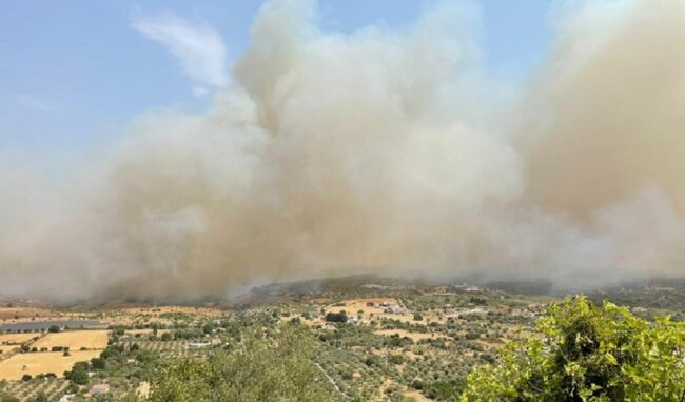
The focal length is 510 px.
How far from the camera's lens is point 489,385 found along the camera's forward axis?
544 cm

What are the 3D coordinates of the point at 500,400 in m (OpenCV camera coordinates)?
(1.72, 2.18, 5.61)

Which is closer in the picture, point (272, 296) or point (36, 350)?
point (36, 350)

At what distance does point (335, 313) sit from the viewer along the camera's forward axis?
56219 millimetres

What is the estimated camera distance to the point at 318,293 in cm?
7869

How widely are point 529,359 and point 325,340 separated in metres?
39.3

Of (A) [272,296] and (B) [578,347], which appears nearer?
(B) [578,347]

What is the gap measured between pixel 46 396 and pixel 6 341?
23.1 m

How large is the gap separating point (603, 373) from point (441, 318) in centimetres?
5168

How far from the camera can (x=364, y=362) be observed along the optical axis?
3572cm

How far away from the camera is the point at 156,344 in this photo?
44344mm

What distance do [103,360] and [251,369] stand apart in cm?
2727

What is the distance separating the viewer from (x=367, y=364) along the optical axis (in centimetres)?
3506

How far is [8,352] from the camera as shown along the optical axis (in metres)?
44.2

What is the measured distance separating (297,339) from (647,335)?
16.9 meters

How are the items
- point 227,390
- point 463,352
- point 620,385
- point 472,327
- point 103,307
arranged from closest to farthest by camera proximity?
point 620,385, point 227,390, point 463,352, point 472,327, point 103,307

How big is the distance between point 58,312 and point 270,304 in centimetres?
3099

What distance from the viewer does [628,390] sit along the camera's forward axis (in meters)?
4.56

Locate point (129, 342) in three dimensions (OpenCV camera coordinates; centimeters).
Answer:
(-1886, 1252, 4550)

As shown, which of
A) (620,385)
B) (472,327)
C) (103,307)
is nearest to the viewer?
(620,385)

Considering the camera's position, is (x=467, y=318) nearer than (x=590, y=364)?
No

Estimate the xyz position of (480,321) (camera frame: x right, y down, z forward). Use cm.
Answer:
(1400, 1229, 5244)

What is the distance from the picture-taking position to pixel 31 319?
2598 inches
